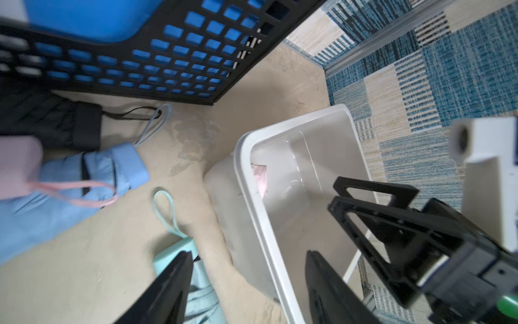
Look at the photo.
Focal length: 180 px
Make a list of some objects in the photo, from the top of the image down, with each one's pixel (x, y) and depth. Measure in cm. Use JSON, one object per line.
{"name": "blue plastic container", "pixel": [101, 21], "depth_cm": 15.9}
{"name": "black plastic basket", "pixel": [194, 52], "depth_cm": 20.6}
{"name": "blue patchwork rug", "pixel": [403, 98], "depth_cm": 53.3}
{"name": "teal folded umbrella", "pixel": [203, 306], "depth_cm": 22.7}

